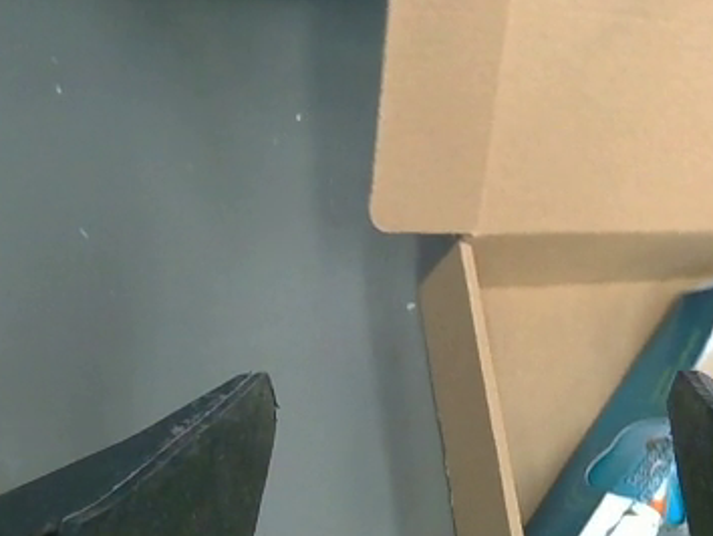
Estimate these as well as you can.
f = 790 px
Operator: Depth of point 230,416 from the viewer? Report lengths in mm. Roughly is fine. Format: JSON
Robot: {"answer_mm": 129}
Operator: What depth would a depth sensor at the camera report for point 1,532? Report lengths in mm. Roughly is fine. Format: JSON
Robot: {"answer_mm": 80}
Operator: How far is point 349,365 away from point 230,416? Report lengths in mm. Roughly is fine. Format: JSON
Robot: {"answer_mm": 226}
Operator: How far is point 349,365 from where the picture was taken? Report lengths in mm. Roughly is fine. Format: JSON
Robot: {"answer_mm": 353}
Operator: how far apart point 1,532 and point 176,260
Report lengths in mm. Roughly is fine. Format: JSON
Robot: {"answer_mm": 278}
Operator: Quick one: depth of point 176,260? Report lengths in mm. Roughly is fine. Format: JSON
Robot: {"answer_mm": 353}
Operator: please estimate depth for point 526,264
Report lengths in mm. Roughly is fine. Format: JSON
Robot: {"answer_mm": 354}
